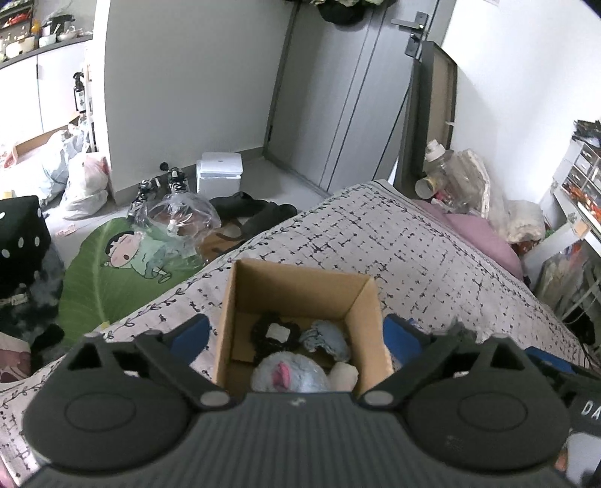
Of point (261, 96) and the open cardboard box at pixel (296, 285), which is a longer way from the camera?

point (261, 96)

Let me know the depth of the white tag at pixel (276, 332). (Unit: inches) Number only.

12.3

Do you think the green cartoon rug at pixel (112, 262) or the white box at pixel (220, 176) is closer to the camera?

green cartoon rug

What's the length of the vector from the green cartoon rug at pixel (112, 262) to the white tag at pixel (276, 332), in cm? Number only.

86.1

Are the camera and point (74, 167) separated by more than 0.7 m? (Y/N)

Y.

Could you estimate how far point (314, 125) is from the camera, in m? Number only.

1.331

